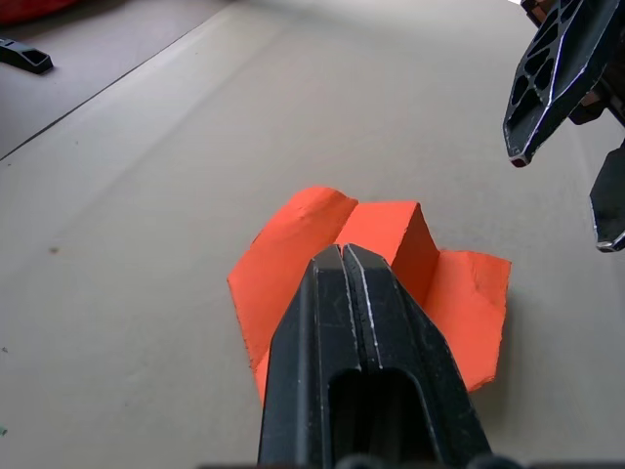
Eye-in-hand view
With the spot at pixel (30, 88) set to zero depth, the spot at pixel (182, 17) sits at 9 cm.
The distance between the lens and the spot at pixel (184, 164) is 23 cm.
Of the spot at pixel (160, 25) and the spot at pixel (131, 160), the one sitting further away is the spot at pixel (160, 25).
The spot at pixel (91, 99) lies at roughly 25 cm from the camera.
